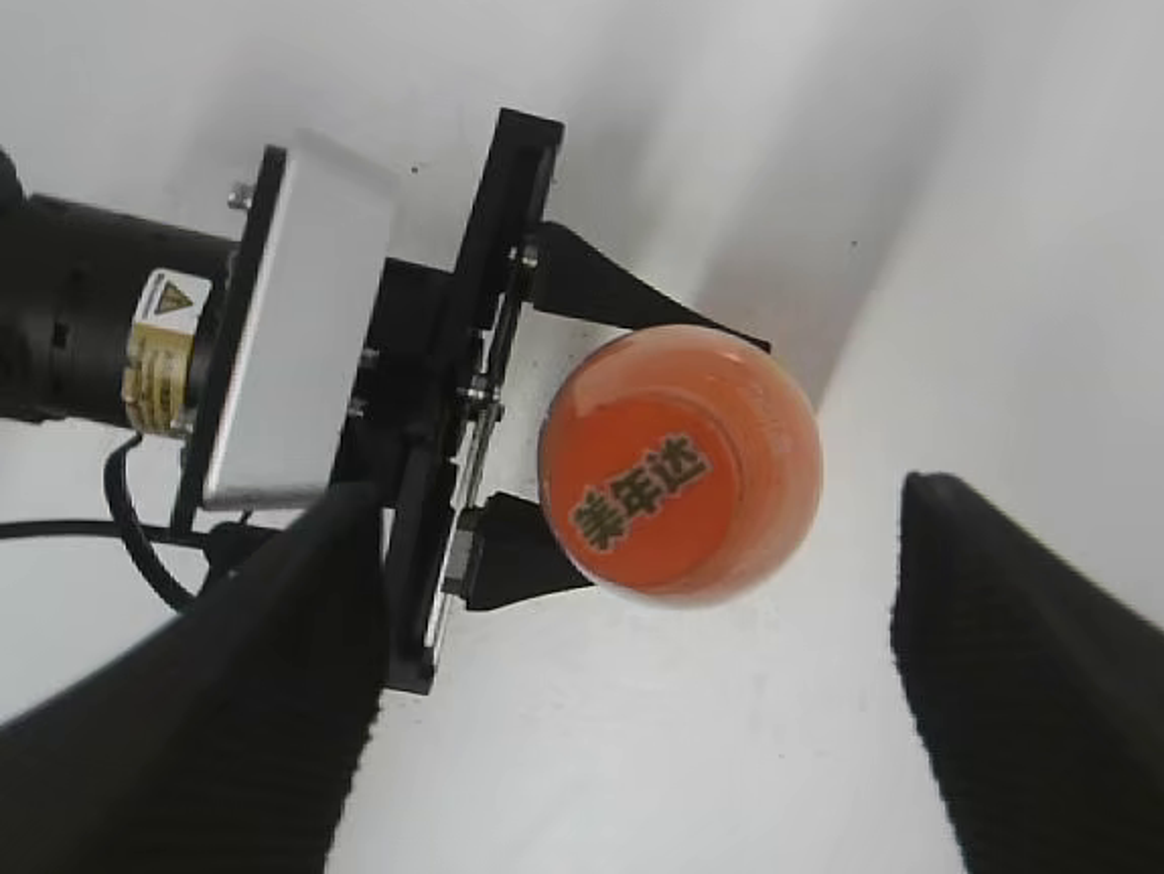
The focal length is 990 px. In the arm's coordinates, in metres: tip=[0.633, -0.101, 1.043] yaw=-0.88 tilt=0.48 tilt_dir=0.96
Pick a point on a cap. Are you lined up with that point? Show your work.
Cap: at (678, 465)
Spot straight below the gripper: (668, 521)
Gap right in the image ≈ 0.002 m
Gap up in the image ≈ 0.009 m
Image right, in the arm's axes = (cos(yaw), sin(yaw)) = (cos(-0.88), sin(-0.88)) = (0.637, -0.771)
Image up, in the arm's axes = (-sin(yaw), cos(yaw)) = (0.771, 0.637)
Move = gap right · image right + gap up · image up = 0.002 · (0.637, -0.771) + 0.009 · (0.771, 0.637) = (0.008, 0.004) m
Target = tip + move = (0.633, -0.101) + (0.008, 0.004) = (0.641, -0.097) m
Length of the move = √(0.008² + 0.004²) = 0.009 m
Lined up (within 0.02 m)? 0.009 < 0.02, so yes
